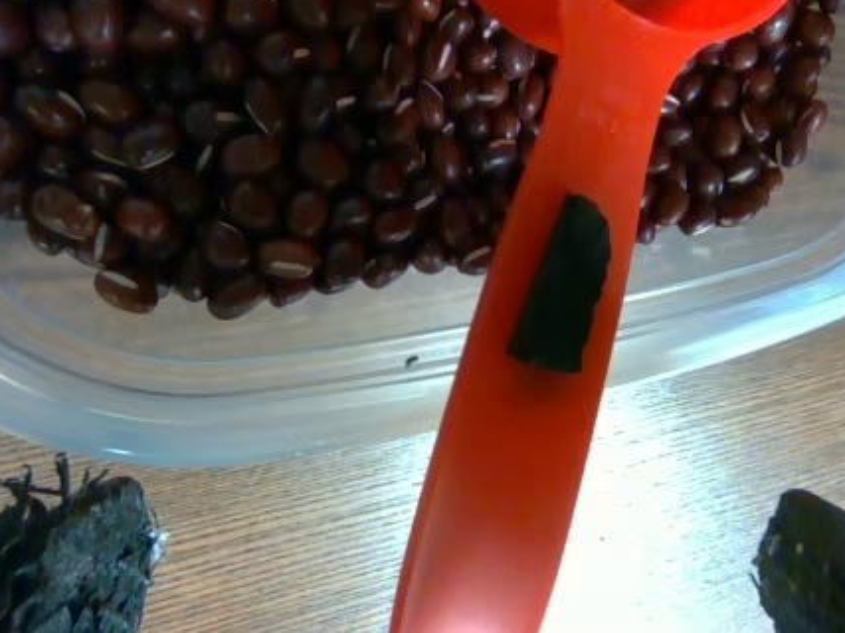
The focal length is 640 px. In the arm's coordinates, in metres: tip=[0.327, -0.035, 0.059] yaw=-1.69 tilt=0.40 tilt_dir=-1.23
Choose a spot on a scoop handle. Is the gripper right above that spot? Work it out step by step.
Scoop handle: pixel (517, 428)
Spot straight below the gripper: (367, 357)
Gap right in the image ~ -0.002 m
Gap up in the image ~ 0.025 m, ignoring height (the point only appears below the landing spot because of the viewpoint)
Image right, in the arm's axes = (cos(yaw), sin(yaw)) = (cos(-1.69), sin(-1.69)) = (-0.119, -0.993)
Image up, in the arm's axes = (-sin(yaw), cos(yaw)) = (0.993, -0.119)
Move = gap right * image right + gap up * image up = -0.002 * (-0.119, -0.993) + 0.025 * (0.993, -0.119) = (0.025, -0.001) m
Goal = tip + move = (0.327, -0.035) + (0.025, -0.001) = (0.352, -0.036) m
Length of the move = sqrt(0.025**2 + (-0.001)**2) = 0.025 m
Lined up (within 0.02 m)? 0.025 >= 0.02, so no
